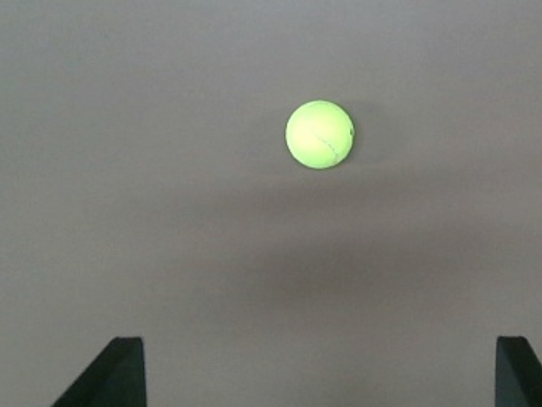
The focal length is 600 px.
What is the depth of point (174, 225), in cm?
62.0
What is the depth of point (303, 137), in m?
0.556
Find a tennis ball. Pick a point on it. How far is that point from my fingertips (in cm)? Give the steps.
Where the fingertips would meet: pixel (322, 346), depth ≈ 16.4 cm
Tennis ball: pixel (318, 126), depth ≈ 55.4 cm
Ahead = object depth - fingertip depth = 55.4 - 16.4 = 39.0 cm
Right of the fingertips ≈ -2.8 cm
Down from the fingertips ≈ -5.8 cm
Total distance = √(ahead² + right² + down²) = √(39.0² + (-2.8)² + (-5.8)²) = 39.5 cm
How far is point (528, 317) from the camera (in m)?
0.640
